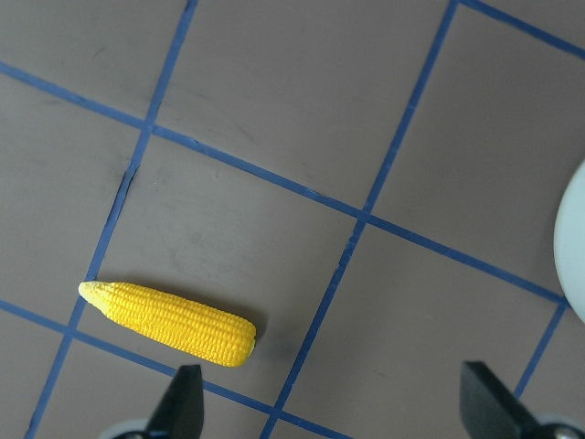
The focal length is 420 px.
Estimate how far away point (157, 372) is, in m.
0.459
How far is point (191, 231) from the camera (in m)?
0.440
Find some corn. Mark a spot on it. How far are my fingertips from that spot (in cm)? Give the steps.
Where the fingertips would meet: pixel (327, 372), depth ≈ 16.0 cm
Corn: pixel (207, 333), depth ≈ 41.0 cm
Ahead = object depth - fingertip depth = 41.0 - 16.0 = 25.0 cm
Right of the fingertips ≈ -9.8 cm
Down from the fingertips ≈ 5.3 cm
Distance = √(ahead² + right² + down²) = √(25.0² + (-9.8)² + 5.3²) = 27.4 cm
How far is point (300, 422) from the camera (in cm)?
46.8
